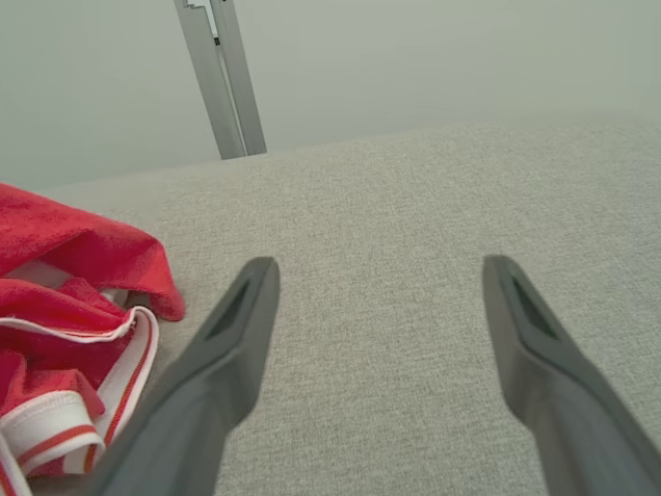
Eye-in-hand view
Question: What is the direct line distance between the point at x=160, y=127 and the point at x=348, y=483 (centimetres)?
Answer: 61.7cm

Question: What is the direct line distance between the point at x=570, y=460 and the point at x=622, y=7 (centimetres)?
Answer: 76.7cm

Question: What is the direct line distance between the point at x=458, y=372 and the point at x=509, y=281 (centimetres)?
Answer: 15.6cm

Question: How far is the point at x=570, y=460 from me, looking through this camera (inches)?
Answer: 2.7in

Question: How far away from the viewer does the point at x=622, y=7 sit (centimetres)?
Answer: 64.8cm

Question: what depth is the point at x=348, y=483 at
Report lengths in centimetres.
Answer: 20.9cm

